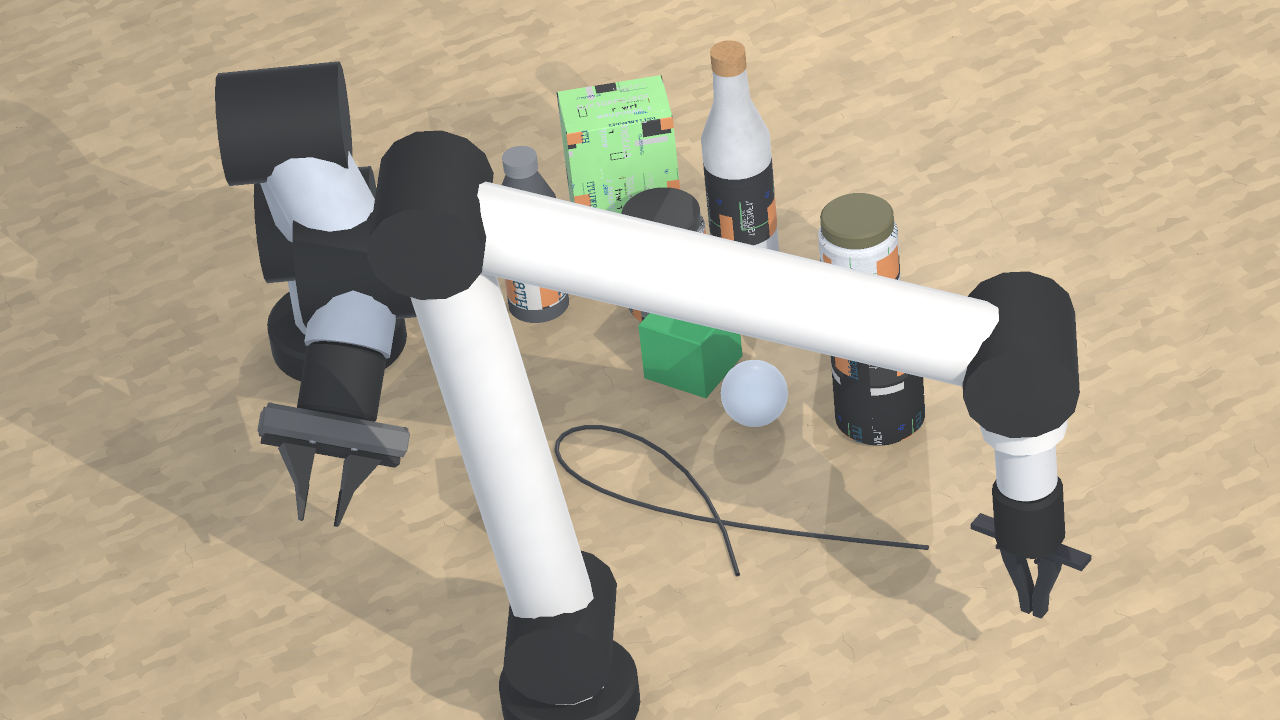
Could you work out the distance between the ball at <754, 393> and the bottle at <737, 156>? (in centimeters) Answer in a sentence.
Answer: The segment joining the ball at <754, 393> and the bottle at <737, 156> has a length of 23 centimetres.
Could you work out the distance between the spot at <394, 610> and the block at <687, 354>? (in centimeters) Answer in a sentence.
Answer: The segment joining the spot at <394, 610> and the block at <687, 354> has a length of 35 centimetres.
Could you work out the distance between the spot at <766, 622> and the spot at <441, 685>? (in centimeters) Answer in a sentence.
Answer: The segment joining the spot at <766, 622> and the spot at <441, 685> has a length of 27 centimetres.
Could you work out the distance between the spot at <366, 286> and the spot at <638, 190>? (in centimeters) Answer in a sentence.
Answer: The segment joining the spot at <366, 286> and the spot at <638, 190> has a length of 38 centimetres.
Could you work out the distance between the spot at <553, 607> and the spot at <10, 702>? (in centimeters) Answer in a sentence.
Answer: The segment joining the spot at <553, 607> and the spot at <10, 702> has a length of 48 centimetres.
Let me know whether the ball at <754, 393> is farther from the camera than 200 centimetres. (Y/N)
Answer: Y.
